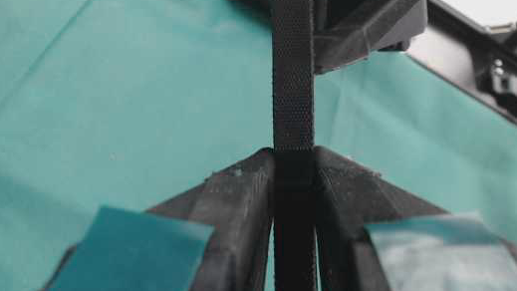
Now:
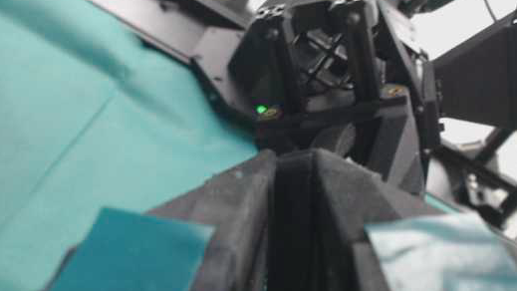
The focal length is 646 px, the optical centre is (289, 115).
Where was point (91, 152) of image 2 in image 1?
[88, 35]
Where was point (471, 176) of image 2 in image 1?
[497, 62]
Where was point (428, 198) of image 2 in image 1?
[448, 86]
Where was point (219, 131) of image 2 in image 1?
[228, 11]
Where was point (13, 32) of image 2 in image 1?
out of view
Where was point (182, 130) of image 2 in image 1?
[188, 10]
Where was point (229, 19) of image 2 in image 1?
out of view
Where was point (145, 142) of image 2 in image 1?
[147, 23]
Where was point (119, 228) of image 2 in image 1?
on the gripper
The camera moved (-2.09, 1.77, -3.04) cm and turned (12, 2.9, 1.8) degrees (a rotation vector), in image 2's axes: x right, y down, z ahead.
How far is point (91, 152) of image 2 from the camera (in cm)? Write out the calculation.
In image 1: (88, 35)
Lens distortion: small
With the camera's turn undone = (88, 35) rotated by (-12, -2.9, -1.8) degrees = (52, 178)
Parallax in x = 52 - 91 = -39 px
Pixels from centre = 52 - 289 = -237 px
Depth = (focal length * move right - pixels from centre * move ahead) / parallax = (646 * (-2.09) - (-237) * (-3.04)) / (-39) = (-1350.14 - 720.48) / (-39) = -2070.62 / (-39) = 53.1 cm
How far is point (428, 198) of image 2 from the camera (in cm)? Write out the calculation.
In image 1: (448, 86)
Lens distortion: small
With the camera's turn undone = (448, 86) rotated by (-12, -2.9, -1.8) degrees = (416, 217)
Parallax in y = 217 - 198 = 19 px
Pixels from centre = 217 - 115 = 102 px
Depth = (focal length * move down - pixels from centre * move ahead) / parallax = (646 * 1.77 - 102 * (-3.04)) / 19 = (1143.42 - (-310.08)) / 19 = 1453.5 / 19 = 76.5 cm
